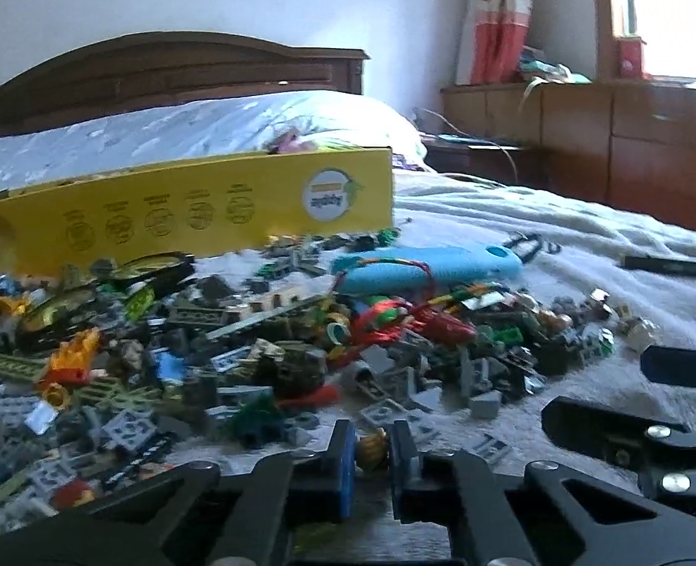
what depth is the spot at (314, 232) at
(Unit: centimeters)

49.6 centimeters, roughly.

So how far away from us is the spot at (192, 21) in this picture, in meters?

Depth: 1.880 meters.

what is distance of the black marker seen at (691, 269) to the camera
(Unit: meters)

That's 0.347 meters.

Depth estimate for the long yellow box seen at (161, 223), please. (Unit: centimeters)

Approximately 42.1 centimeters.

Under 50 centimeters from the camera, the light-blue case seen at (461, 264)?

yes

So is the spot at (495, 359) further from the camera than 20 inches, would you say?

no

